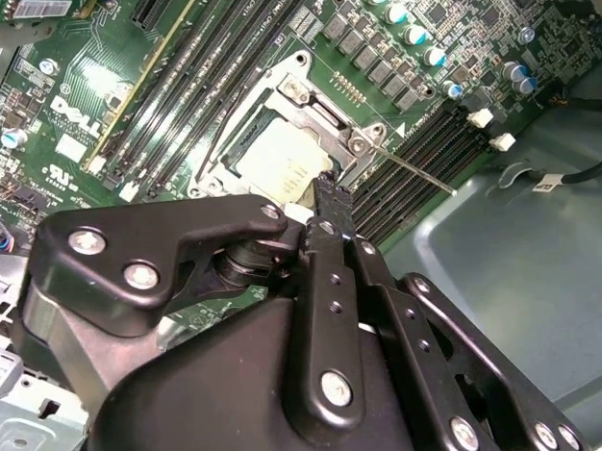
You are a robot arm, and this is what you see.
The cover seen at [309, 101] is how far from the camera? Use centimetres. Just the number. 20
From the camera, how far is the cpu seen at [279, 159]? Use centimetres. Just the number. 21
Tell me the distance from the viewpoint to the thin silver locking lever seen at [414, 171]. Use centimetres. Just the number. 22
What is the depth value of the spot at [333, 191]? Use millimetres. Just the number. 167
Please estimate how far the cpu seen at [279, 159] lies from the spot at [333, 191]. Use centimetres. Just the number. 5
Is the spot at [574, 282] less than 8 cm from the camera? No
